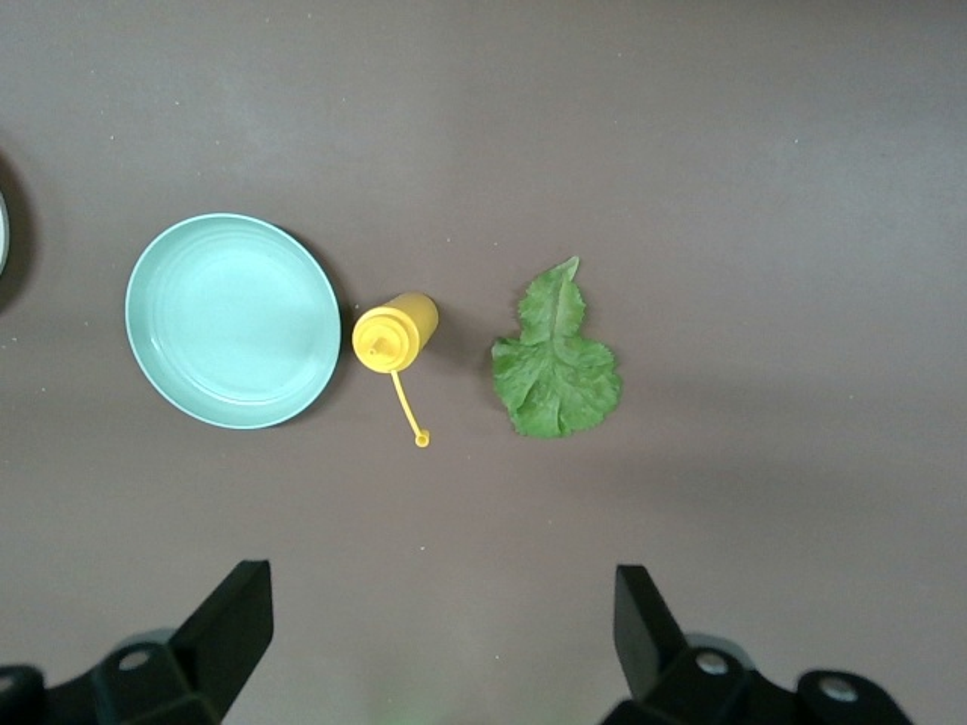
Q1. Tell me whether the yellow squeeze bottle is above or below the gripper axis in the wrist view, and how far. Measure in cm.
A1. 5.5 up

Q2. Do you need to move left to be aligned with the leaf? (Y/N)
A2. N

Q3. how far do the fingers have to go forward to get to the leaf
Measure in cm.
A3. 38.8

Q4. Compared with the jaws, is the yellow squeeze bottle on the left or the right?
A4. left

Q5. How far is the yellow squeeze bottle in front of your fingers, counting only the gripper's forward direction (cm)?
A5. 24.5

